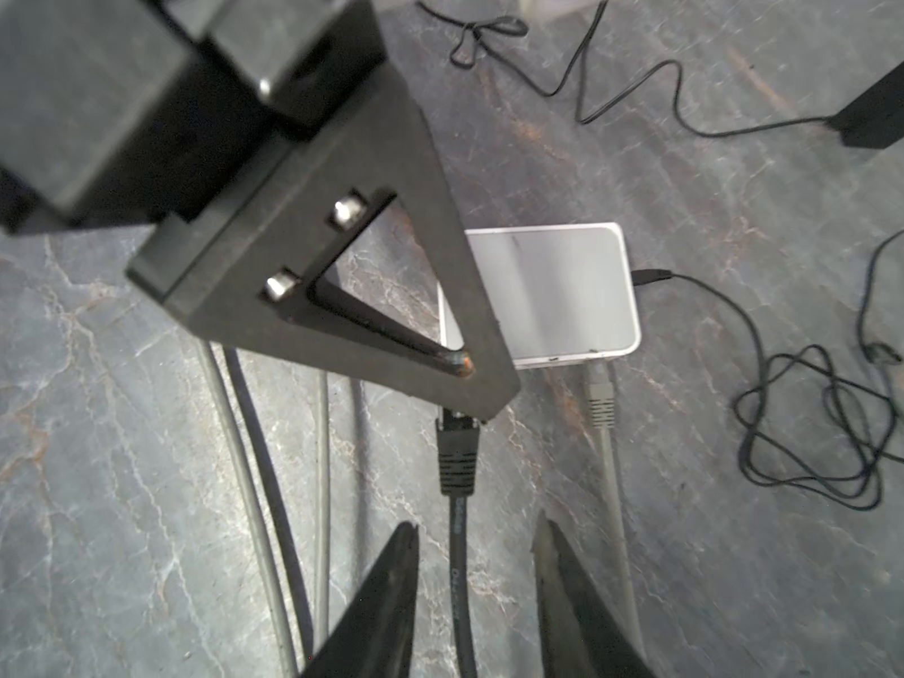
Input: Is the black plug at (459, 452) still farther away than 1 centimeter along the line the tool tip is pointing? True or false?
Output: True.
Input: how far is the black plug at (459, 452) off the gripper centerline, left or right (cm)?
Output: Looks like 0.4 centimeters to the left.
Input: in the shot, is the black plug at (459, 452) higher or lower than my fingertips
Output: In the shot, the black plug at (459, 452) appears higher than the fingertips.
